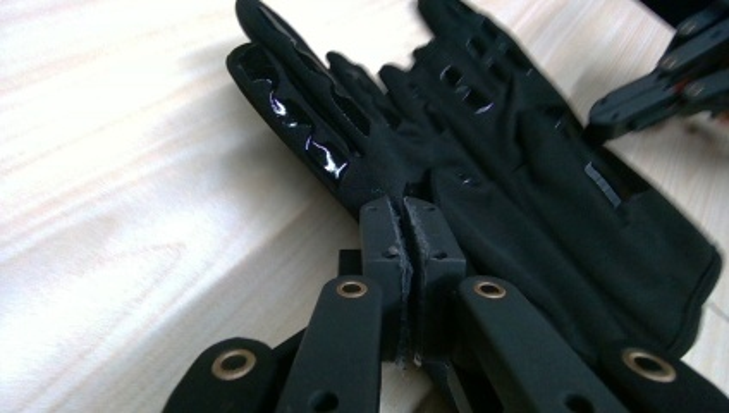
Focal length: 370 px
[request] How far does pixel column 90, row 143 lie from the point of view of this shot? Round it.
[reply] I'd estimate 5 inches.
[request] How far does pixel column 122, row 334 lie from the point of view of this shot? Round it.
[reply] I'd estimate 4 inches.
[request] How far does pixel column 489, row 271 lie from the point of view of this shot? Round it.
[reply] I'd estimate 6 inches.
